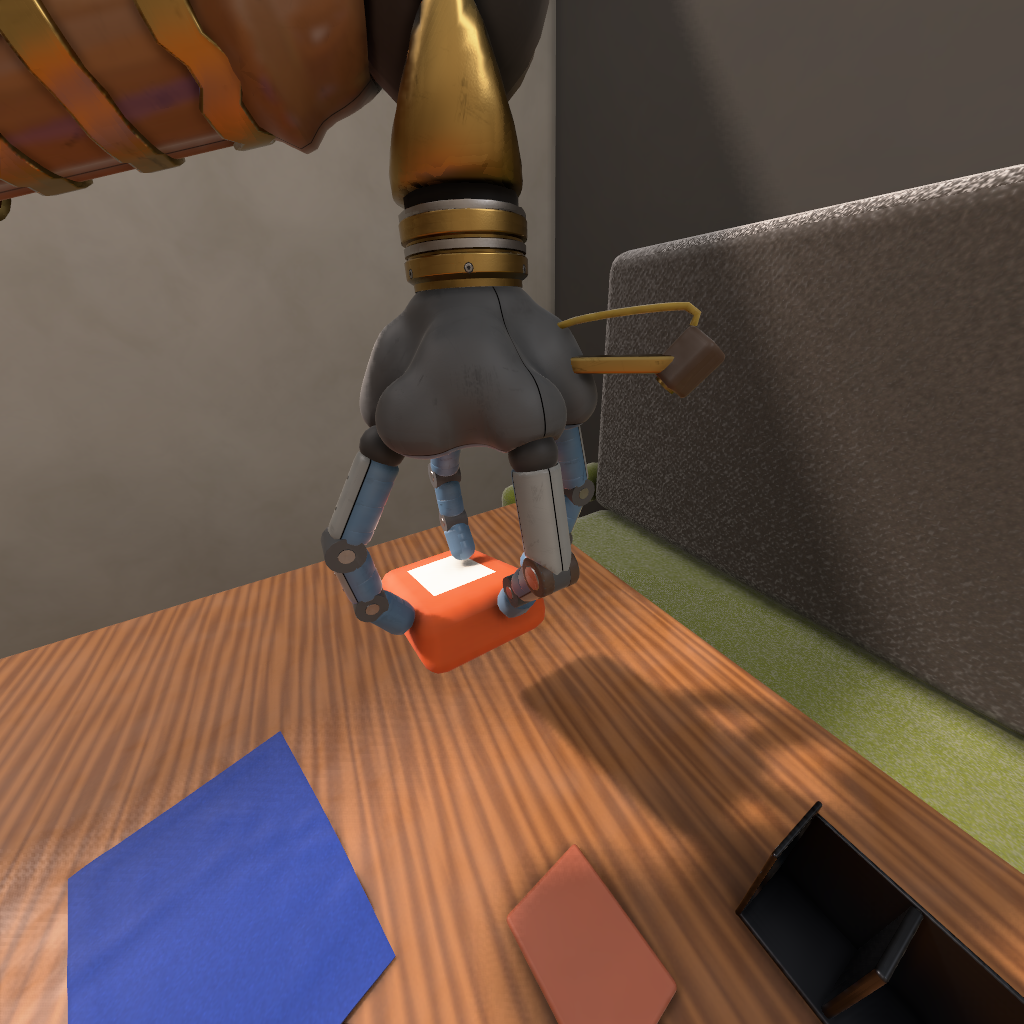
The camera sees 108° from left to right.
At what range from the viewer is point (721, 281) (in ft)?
2.595

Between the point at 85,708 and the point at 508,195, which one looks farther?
the point at 85,708

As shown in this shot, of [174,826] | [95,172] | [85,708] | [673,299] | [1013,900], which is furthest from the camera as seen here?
[673,299]

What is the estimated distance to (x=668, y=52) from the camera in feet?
2.989

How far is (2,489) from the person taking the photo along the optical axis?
38.04 inches

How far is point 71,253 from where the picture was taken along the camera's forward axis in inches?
34.42

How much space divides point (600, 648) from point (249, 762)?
0.374 meters

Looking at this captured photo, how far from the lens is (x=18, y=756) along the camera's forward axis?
364 millimetres

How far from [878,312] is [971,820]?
0.764 m

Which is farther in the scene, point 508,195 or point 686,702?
point 686,702

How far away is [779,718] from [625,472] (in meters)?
0.908

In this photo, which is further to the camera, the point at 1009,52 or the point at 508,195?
the point at 1009,52

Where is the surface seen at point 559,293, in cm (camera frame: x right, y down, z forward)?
(19.1, -88.1, 148.6)

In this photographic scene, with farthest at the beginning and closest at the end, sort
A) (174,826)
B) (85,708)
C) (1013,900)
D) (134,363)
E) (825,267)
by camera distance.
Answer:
1. (134,363)
2. (825,267)
3. (85,708)
4. (174,826)
5. (1013,900)

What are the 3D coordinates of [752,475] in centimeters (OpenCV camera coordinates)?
(55.2, -8.4, 84.6)

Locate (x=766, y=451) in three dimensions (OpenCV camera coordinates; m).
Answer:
(0.556, -0.132, 0.806)

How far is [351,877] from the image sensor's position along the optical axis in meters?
0.270

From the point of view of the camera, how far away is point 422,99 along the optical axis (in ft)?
0.416

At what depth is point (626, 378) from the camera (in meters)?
1.089

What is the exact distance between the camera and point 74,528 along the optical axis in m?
1.065

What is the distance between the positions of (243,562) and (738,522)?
158.4cm

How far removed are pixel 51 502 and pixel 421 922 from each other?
1.470 m

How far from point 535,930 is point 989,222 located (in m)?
0.932
